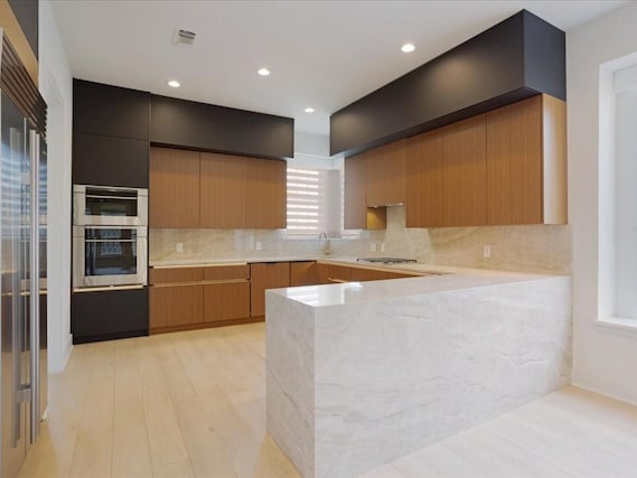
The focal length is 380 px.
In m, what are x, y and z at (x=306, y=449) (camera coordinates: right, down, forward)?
(-0.06, 1.01, 1.82)

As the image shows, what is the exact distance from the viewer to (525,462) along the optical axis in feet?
6.30

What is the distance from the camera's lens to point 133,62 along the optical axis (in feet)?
11.9

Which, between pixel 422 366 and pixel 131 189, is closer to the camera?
pixel 422 366

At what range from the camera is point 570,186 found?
9.49 feet

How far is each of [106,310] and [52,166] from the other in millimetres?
1574

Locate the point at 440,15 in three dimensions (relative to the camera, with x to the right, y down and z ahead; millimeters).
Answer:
(903, -1654, 2759)

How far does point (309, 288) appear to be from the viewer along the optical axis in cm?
227

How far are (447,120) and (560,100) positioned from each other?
893 mm

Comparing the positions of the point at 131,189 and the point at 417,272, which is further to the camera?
the point at 131,189

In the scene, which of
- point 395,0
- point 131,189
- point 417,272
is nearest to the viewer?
point 395,0

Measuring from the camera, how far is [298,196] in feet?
19.7

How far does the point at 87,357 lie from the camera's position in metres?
3.66

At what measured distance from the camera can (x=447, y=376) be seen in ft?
7.13

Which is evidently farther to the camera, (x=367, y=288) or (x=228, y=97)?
(x=228, y=97)

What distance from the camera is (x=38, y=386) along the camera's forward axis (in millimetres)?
2177

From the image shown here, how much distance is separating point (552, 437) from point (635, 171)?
6.61ft

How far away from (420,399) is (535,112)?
2282 mm

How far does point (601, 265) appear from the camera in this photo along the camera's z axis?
275 cm

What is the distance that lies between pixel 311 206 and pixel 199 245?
6.13ft

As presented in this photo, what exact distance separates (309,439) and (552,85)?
9.86 ft

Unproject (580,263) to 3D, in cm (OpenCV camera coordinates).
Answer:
(202, 19, 285)

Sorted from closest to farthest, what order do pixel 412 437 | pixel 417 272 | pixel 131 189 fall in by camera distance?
pixel 412 437
pixel 417 272
pixel 131 189
